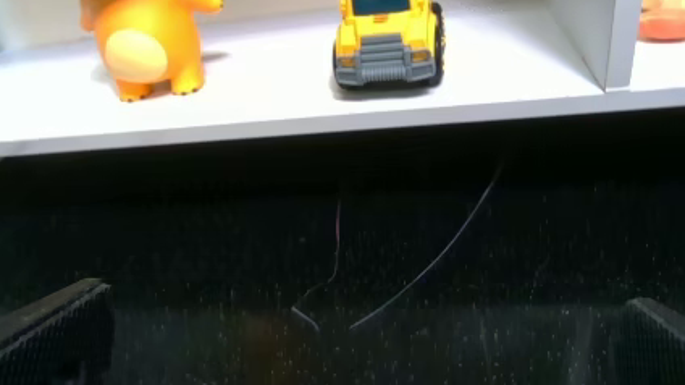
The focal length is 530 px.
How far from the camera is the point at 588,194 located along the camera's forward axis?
13.75 inches

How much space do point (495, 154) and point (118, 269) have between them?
0.938 feet

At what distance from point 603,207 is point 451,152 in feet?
0.385

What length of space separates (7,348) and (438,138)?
382 mm

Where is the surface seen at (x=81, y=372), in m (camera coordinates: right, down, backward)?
(-0.045, 0.031, -0.092)

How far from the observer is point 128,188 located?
441mm

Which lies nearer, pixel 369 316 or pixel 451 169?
pixel 369 316

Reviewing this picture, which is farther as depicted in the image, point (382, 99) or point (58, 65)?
point (58, 65)

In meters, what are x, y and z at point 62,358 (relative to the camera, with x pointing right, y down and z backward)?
(-0.045, 0.027, -0.086)

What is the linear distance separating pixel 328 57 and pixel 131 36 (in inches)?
5.18

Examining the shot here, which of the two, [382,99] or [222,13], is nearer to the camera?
[382,99]

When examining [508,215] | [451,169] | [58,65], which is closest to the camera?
[508,215]

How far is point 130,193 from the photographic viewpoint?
0.436 m

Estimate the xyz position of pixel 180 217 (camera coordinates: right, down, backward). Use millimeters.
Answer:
(-123, 19, -398)

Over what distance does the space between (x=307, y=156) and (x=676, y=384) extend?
0.370 m

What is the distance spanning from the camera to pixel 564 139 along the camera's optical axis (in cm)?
40.2

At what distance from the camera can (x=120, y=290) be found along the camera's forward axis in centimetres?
34.4

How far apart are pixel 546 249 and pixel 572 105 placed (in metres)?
0.088

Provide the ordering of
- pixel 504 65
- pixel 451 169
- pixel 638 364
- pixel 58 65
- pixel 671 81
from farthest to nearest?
1. pixel 58 65
2. pixel 451 169
3. pixel 504 65
4. pixel 671 81
5. pixel 638 364

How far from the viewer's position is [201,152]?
1.534 feet

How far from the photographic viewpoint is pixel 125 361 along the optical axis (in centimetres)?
29.6

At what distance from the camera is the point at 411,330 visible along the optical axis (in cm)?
28.2

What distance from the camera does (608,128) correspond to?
40.5 cm
